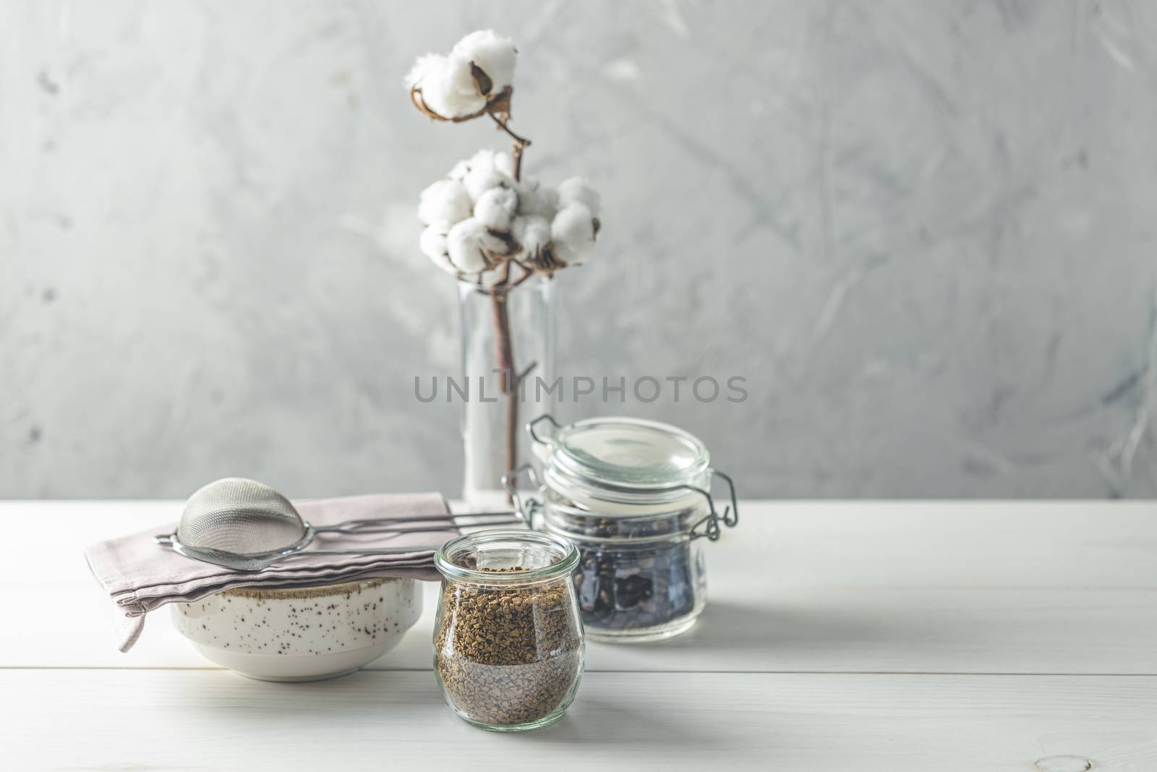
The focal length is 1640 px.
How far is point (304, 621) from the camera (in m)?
0.76
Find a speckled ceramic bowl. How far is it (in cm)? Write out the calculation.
Pixel: (300, 627)
Endpoints: (182, 634), (420, 613)
Size in pixels = √((420 − 182)² + (634 − 613)²) = 239 px
True size ≈ 11.2 cm
Depth = focal length × true size / size in pixels = 1640 × 11.2 / 239 = 76.9 cm
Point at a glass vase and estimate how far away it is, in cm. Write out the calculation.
Pixel: (502, 380)
Endpoints: (484, 509), (514, 287)
Size in pixels = √((514 − 484)² + (509 − 287)²) = 224 px
True size ≈ 13.5 cm
Depth = focal length × true size / size in pixels = 1640 × 13.5 / 224 = 98.8 cm
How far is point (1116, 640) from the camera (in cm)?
84.3
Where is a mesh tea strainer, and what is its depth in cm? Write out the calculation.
Pixel: (283, 529)
Endpoints: (158, 536), (522, 522)
Size in pixels = √((522 − 158)² + (536 − 522)²) = 364 px
True size ≈ 17.8 cm
Depth = focal length × true size / size in pixels = 1640 × 17.8 / 364 = 80.2 cm
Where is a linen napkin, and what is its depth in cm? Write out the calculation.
Pixel: (196, 580)
Endpoints: (105, 587), (453, 524)
Size in pixels = √((453 − 105)² + (587 − 524)²) = 354 px
True size ≈ 16.8 cm
Depth = focal length × true size / size in pixels = 1640 × 16.8 / 354 = 77.8 cm
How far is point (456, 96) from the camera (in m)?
0.92
